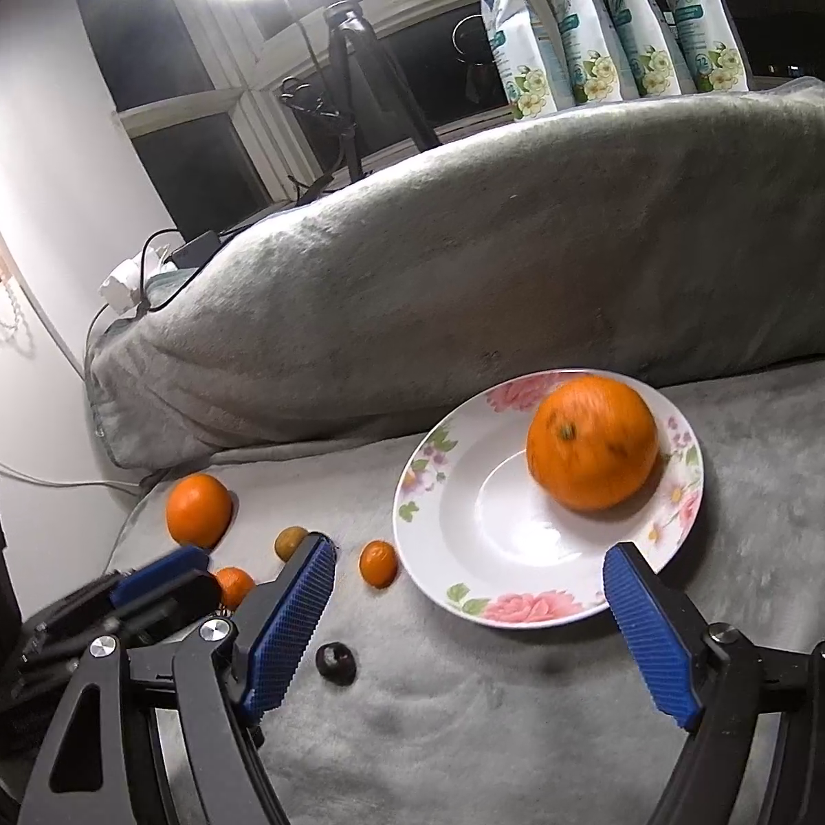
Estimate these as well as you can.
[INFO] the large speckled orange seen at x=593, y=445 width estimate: 71 mm
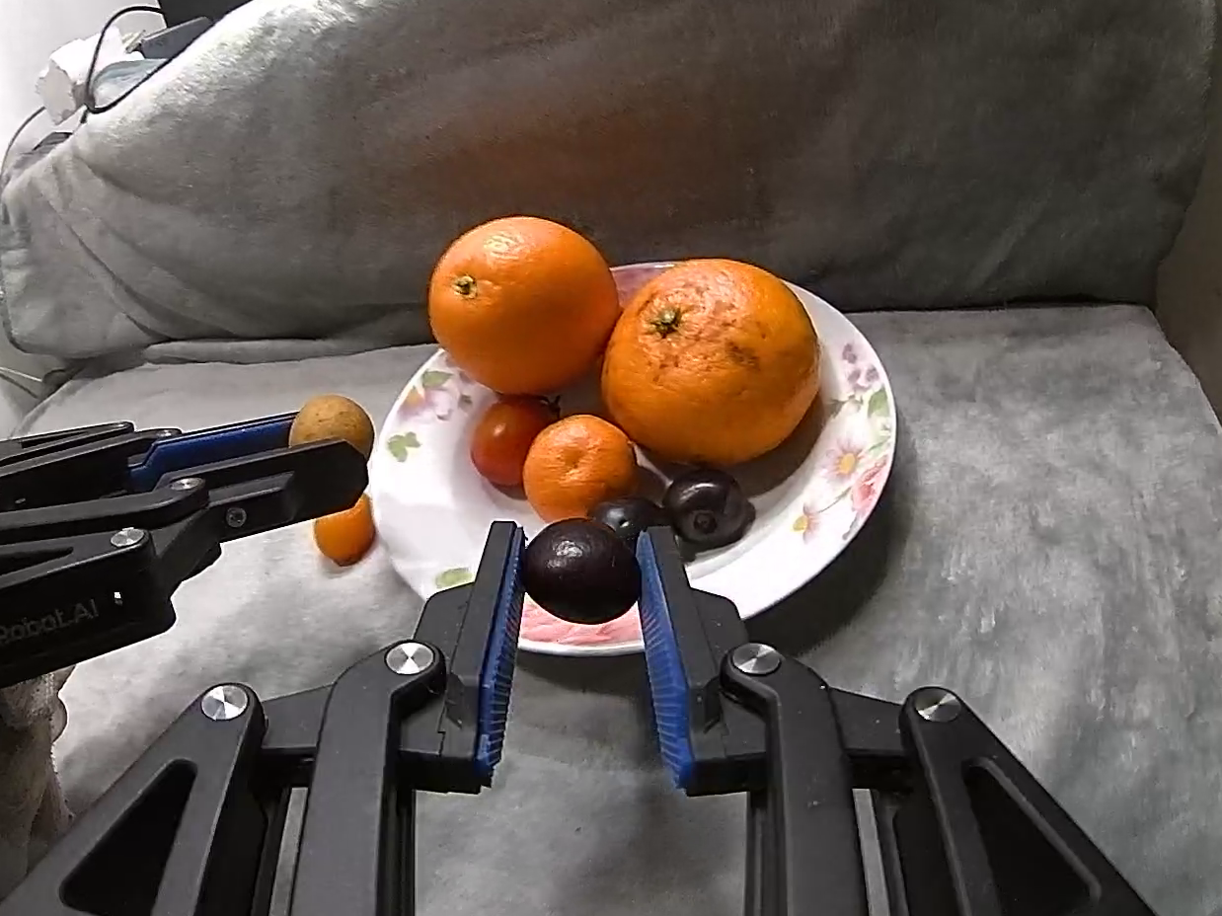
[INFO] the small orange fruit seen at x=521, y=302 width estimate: 63 mm
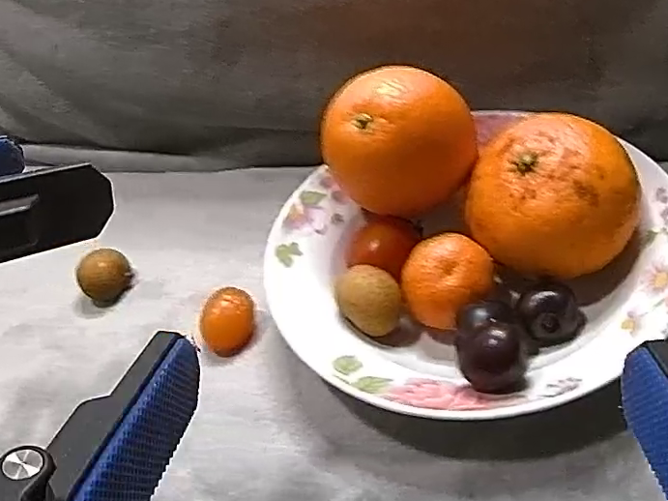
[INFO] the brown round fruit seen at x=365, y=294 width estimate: 28 mm
